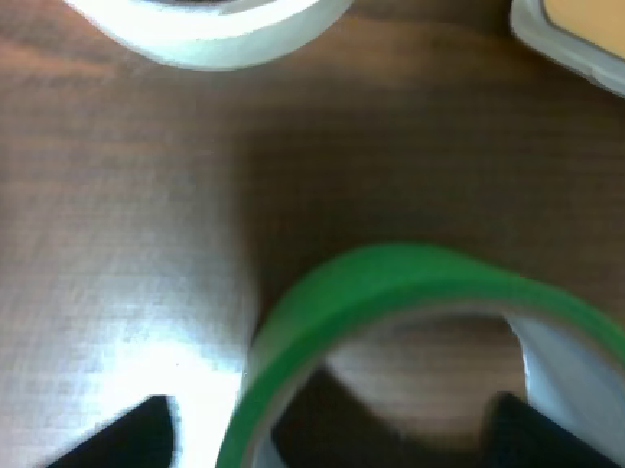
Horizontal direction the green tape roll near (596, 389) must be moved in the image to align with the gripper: left.
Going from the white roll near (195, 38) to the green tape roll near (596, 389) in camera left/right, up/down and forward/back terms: 4 inches right, 3 inches down and 1 inch forward.
